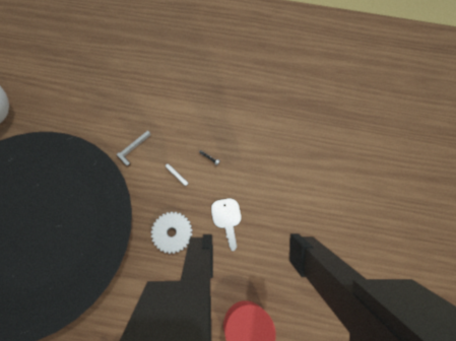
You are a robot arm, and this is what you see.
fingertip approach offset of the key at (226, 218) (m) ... 0.088
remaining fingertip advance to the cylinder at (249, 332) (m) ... 0.031
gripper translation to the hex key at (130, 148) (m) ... left 0.110, up 0.065, forward 0.116
